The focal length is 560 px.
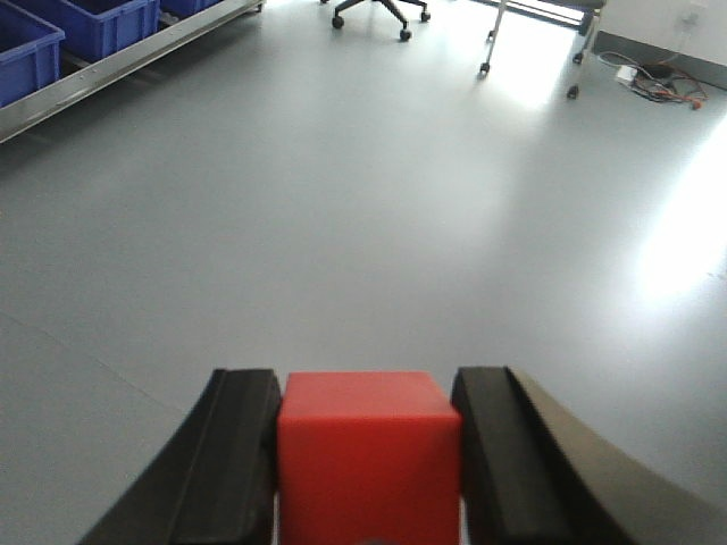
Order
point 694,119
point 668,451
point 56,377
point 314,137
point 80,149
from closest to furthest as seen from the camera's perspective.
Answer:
point 56,377 → point 668,451 → point 80,149 → point 314,137 → point 694,119

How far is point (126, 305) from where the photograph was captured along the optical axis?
136.4 centimetres

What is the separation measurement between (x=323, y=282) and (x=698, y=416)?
98.5 cm

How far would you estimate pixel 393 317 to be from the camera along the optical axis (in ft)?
4.83

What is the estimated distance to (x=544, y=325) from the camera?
153.5 cm

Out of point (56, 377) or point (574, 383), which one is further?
point (574, 383)

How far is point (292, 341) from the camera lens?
4.463 ft

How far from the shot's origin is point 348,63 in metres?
2.65

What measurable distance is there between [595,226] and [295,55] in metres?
1.56

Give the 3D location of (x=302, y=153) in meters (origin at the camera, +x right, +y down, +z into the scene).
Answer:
(-0.222, -0.361, 2.001)

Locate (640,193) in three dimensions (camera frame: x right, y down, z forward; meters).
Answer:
(1.041, -0.232, 2.146)

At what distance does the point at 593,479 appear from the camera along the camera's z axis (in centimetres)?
8.1

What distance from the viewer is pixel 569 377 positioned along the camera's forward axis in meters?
1.41

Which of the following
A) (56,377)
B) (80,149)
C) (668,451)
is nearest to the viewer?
(56,377)

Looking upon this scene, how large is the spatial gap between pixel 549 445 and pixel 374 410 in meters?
0.03

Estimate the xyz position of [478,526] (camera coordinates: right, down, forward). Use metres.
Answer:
(0.019, 0.046, 0.097)

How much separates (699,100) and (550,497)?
133.92 inches

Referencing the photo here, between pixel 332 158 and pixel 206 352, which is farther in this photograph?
pixel 332 158

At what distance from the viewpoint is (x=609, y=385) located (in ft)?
4.63

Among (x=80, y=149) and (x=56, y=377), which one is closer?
(x=56, y=377)

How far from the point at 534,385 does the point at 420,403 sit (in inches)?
0.93

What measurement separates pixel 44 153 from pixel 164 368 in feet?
3.12

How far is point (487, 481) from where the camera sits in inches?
3.57
